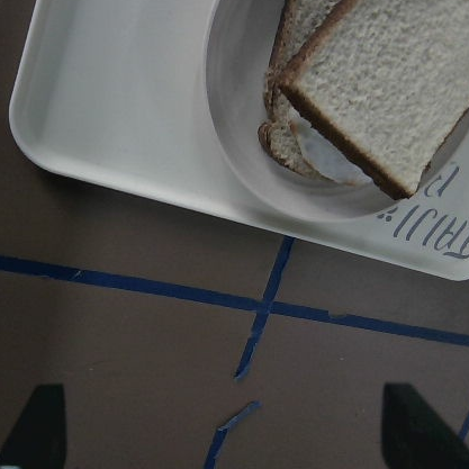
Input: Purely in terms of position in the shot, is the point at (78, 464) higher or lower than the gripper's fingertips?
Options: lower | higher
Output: lower
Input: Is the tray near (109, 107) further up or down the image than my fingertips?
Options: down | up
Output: up
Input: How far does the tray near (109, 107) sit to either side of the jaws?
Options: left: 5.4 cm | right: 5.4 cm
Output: left: 5.4 cm
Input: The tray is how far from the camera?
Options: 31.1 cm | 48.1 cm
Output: 31.1 cm
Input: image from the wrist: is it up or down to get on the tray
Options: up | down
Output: up
